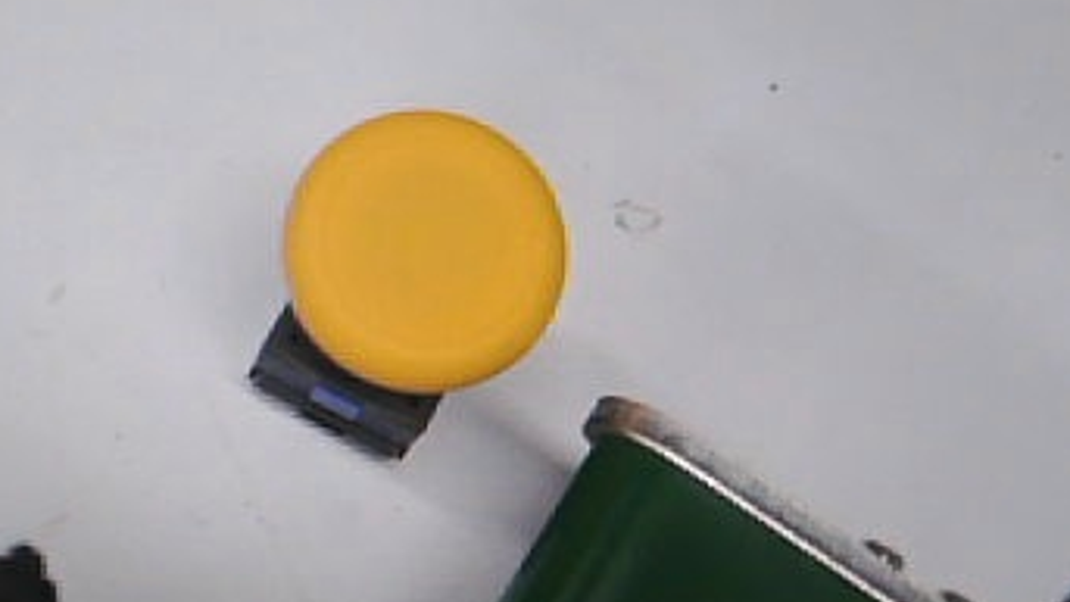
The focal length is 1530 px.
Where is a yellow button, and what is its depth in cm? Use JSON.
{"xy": [428, 251], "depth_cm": 20.1}
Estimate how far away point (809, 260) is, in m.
0.296
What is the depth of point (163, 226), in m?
0.268
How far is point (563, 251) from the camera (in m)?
0.207
